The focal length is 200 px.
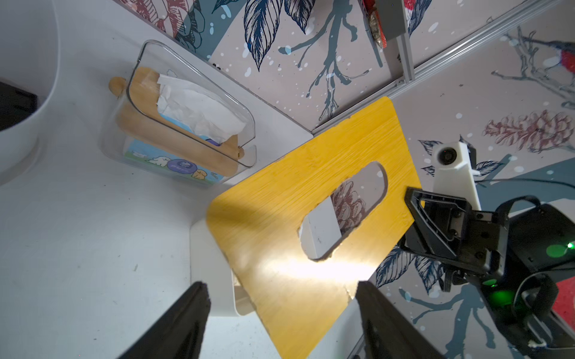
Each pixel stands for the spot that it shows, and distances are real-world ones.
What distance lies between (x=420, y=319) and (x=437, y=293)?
99 millimetres

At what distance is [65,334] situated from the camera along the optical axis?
0.186 metres

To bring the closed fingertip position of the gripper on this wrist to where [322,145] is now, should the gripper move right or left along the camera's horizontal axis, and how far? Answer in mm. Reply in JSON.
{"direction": "right", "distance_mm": 30}

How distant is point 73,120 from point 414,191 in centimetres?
40.2

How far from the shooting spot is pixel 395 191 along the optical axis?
0.202 metres

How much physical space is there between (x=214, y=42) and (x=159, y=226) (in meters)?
0.444

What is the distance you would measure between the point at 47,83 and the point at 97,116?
5.94 inches

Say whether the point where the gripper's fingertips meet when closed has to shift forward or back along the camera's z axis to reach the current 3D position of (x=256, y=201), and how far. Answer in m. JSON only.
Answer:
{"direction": "forward", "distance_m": 0.039}

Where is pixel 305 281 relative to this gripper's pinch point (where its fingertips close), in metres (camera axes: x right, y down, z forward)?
(0.016, 0.022, 0.051)

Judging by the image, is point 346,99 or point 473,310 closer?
point 473,310

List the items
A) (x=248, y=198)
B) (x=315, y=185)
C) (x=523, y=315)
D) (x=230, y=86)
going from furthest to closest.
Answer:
(x=230, y=86) → (x=523, y=315) → (x=315, y=185) → (x=248, y=198)

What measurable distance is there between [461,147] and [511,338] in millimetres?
223

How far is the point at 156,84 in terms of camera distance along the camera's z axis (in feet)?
0.902

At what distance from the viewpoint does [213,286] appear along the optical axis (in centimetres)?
24.9

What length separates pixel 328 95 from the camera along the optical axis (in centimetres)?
81.2

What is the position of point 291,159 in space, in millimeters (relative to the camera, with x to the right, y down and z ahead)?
(6, -11, 149)

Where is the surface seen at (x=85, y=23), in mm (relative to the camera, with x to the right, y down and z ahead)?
(-296, -212, 300)

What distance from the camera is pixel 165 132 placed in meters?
0.260

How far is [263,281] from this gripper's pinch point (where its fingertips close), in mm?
42

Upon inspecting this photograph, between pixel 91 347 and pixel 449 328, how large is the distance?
85.5 centimetres

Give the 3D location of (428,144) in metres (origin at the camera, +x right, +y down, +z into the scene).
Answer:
(0.506, -0.101, 0.708)

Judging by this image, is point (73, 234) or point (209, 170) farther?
point (209, 170)

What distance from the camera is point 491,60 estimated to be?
635 millimetres

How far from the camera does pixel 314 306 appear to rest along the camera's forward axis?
0.148 m

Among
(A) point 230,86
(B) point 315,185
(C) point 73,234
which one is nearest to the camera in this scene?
(B) point 315,185

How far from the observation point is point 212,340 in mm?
281

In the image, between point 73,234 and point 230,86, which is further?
point 230,86
